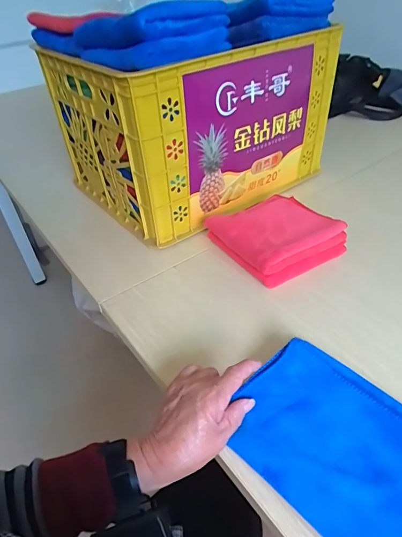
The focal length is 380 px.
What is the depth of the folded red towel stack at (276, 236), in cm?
64.0
